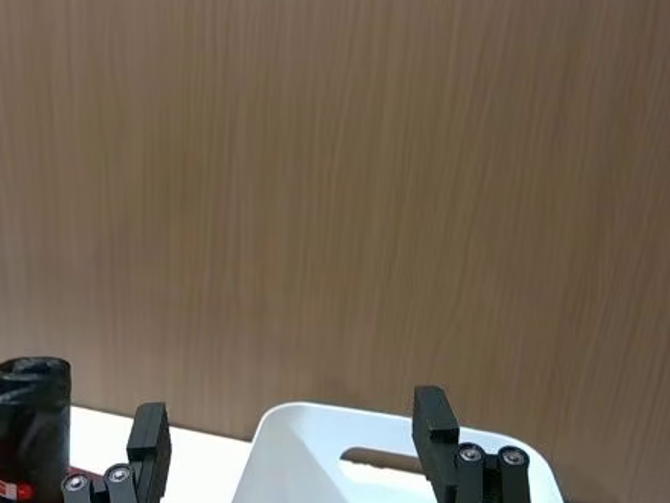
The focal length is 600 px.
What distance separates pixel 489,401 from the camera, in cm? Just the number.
49.8
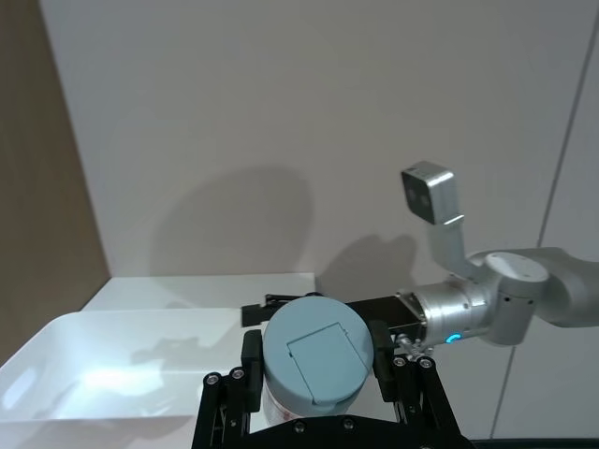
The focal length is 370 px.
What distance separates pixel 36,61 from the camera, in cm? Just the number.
63.2
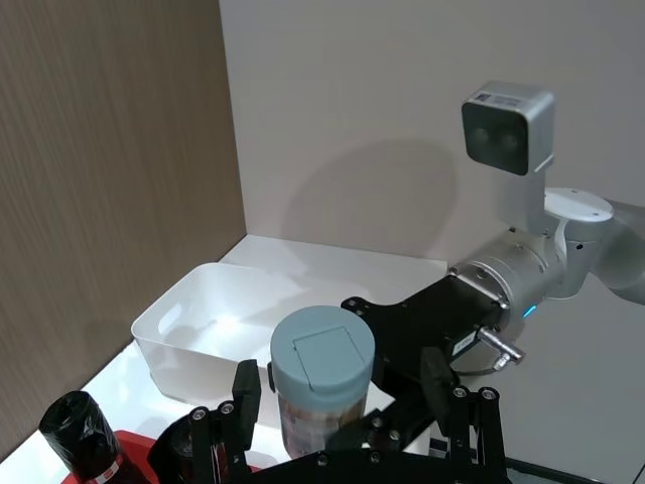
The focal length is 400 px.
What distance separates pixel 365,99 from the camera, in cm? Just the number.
74.5
